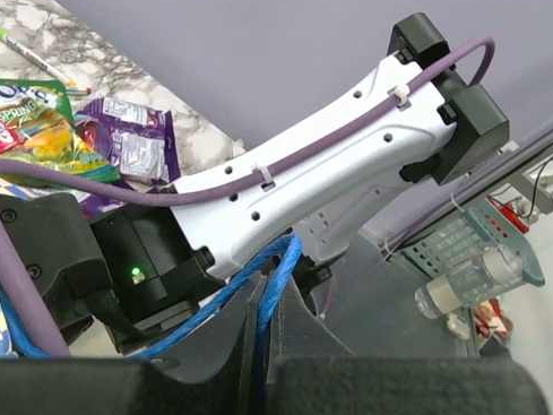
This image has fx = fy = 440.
Query: Give me the depth of point (373, 188). Roughly is fine. Don't use digits.
Result: fifteen inches
Query: From where the camera sits, does point (450, 169) lie nearer than point (296, 147)?
Result: no
Query: Camera distance of point (455, 321)? Roughly is fine. Don't use digits.
Result: thirty-five inches
Query: how far is point (455, 321) from point (346, 164) in real life
Roughly is fine. Don't use digits.
Result: thirty inches
Query: What's the z-distance of point (76, 325) from the camera? Roughly is fine. Don't use digits.
Result: nine inches
Query: Give an estimate of the distance between point (296, 147) and point (373, 188). Roughly is fine. Don't use digits.
Result: six inches
Query: In terms of depth, which comes first from the camera: point (22, 238) or point (346, 164)?
Result: point (22, 238)
Query: Now find how far point (22, 238) is from point (450, 169). Roughly is fine. Don't use digits.
Result: ten inches
